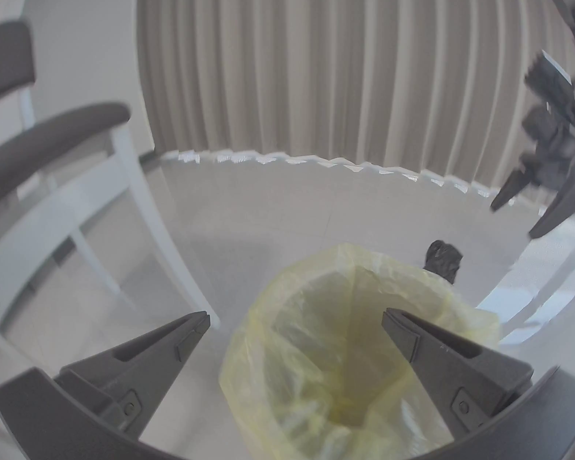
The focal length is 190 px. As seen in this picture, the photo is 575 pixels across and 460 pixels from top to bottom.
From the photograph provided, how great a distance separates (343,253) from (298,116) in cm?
110.3

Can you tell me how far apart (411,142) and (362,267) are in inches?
43.62

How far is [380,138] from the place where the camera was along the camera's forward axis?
3.203 feet

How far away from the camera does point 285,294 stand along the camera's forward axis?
0.202 m

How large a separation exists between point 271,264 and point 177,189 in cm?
82.4

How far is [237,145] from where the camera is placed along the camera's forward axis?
1313 mm

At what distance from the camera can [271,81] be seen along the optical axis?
0.983 m

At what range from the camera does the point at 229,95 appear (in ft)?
3.545

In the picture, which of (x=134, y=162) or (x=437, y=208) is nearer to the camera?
(x=134, y=162)

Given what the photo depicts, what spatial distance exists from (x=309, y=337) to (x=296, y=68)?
1247mm

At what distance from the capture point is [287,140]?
1.177 metres

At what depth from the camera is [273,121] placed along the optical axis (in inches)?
45.39

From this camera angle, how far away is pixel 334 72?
0.831 metres

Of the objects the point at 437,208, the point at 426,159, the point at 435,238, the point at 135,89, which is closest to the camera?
the point at 435,238

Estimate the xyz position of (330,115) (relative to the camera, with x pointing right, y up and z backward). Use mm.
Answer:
(251, 671, -990)

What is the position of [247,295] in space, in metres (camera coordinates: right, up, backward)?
(-0.104, -0.171, -0.479)

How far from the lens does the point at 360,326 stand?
24.8 centimetres

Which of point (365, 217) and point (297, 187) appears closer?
point (365, 217)

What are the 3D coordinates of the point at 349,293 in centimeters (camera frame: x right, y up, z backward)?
(8.0, -8.3, -23.6)

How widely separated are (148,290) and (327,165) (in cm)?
113.1

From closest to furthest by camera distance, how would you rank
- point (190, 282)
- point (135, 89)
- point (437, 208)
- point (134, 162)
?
point (134, 162) < point (190, 282) < point (437, 208) < point (135, 89)

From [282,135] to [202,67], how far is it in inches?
30.41

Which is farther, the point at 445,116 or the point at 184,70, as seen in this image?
the point at 184,70
